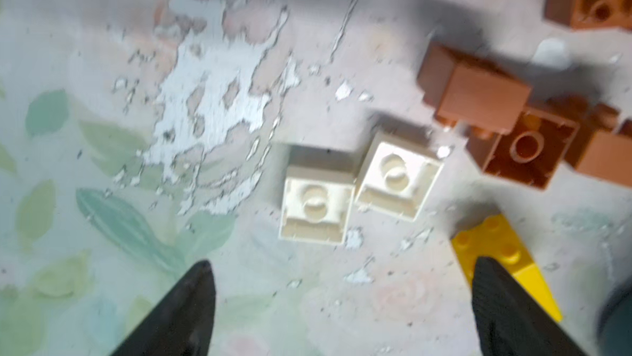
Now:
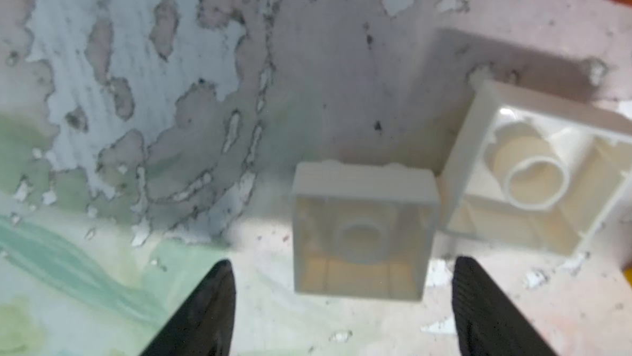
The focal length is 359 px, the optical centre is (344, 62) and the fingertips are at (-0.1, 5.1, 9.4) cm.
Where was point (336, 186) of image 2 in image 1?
[305, 179]
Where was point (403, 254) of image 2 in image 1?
[335, 218]
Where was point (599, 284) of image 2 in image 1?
[438, 249]
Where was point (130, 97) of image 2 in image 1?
[203, 126]
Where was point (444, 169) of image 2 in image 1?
[358, 174]
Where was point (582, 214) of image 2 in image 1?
[418, 198]
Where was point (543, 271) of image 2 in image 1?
[410, 239]
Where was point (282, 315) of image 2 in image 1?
[260, 267]
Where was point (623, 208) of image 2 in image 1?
[446, 203]
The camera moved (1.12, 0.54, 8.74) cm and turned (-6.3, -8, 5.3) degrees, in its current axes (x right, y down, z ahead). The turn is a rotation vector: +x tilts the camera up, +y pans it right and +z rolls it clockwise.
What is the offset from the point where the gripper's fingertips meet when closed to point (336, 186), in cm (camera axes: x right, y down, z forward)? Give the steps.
In image 1: (305, 179)
Lens distortion: small, but non-square pixels can throw off triangulation
Estimated depth ≈ 8.1 cm
Right of the camera ≈ -0.2 cm
Down from the camera ≈ 2.6 cm
Offset = (right, down, depth) - fingertips = (-0.2, 2.6, 8.1) - (-0.1, 5.1, 9.4) = (-0.1, -2.5, -1.3) cm
Between the fingers? no
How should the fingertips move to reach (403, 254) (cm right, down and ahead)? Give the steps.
In image 1: (335, 218)
Lens distortion: small, but non-square pixels can throw off triangulation
Estimated depth ≈ 8.6 cm
Right of the camera ≈ 1.4 cm
Down from the camera ≈ 4.3 cm
Offset = (right, down, depth) - fingertips = (1.4, 4.3, 8.6) - (-0.1, 5.1, 9.4) = (1.5, -0.8, -0.8) cm
Between the fingers? maybe
